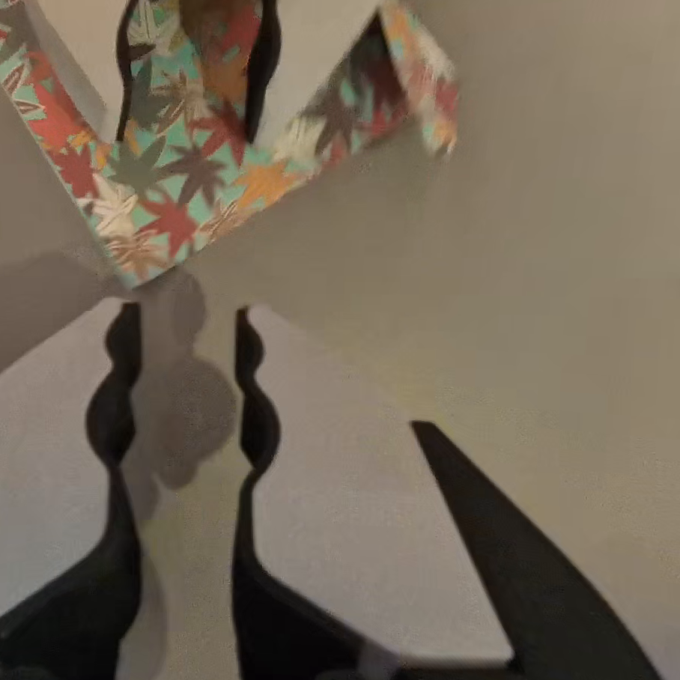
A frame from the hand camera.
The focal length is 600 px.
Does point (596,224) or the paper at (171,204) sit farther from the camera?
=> That would be point (596,224).
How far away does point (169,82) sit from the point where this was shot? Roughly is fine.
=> I'd say 16 cm.
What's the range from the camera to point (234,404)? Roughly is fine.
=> It's 18 cm away.
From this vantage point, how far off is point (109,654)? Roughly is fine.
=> About 17 cm.
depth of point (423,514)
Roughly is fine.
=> Approximately 8 cm.
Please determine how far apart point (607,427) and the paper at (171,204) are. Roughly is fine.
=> Best guess: 15 cm.
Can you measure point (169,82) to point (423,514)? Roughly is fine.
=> Looks like 13 cm.
